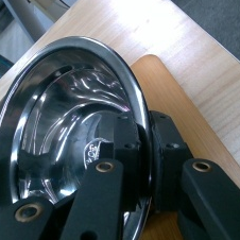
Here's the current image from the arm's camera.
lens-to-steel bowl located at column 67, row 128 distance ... 18.7 cm.
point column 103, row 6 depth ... 27.3 cm.
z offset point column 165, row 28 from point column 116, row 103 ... 3.1 cm.
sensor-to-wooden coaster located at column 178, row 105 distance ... 15.2 cm.
